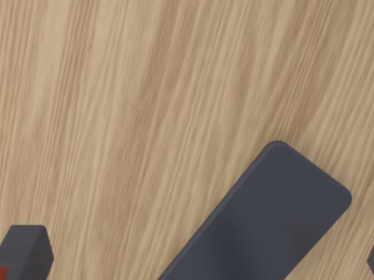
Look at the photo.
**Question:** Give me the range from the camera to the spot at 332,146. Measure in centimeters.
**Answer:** 23.3 cm

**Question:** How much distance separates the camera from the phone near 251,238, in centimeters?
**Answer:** 23.8 cm

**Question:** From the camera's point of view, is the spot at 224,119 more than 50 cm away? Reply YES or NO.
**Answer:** NO

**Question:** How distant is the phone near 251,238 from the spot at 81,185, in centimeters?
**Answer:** 11.6 cm

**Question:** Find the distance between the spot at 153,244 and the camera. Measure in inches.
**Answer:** 9.7 in

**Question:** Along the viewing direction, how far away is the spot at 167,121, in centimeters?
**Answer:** 22.6 cm

